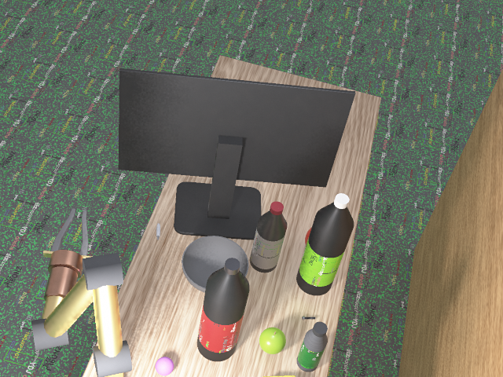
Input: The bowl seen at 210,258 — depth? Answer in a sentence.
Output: Along the camera's viewing axis, the bowl seen at 210,258 is 1.91 m out.
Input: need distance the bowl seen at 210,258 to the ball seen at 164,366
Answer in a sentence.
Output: A string stretched from the bowl seen at 210,258 to the ball seen at 164,366 would measure 0.32 m.
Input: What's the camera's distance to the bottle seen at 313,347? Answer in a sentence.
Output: The depth of the bottle seen at 313,347 is 1.67 m.
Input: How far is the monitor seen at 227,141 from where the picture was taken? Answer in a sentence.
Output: The monitor seen at 227,141 lies at roughly 1.79 m from the camera.
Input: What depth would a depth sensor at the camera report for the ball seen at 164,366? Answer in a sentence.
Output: The estimated depth of the ball seen at 164,366 from the camera is 1.67 m.
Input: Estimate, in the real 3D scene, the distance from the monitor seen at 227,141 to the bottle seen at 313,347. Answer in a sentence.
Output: Measured in 3D, the distance from the monitor seen at 227,141 to the bottle seen at 313,347 is 0.49 m.
